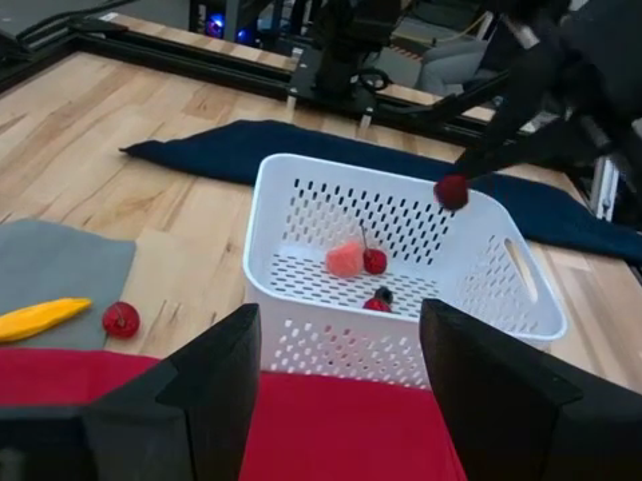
> To set a cup down as far from the grey cloth @ (4, 267) as possible, which side of the image should it go on, right or left?
Right.
> Should the camera swing right or left to bring the grey cloth @ (4, 267) toward the centre of the view?
Left.
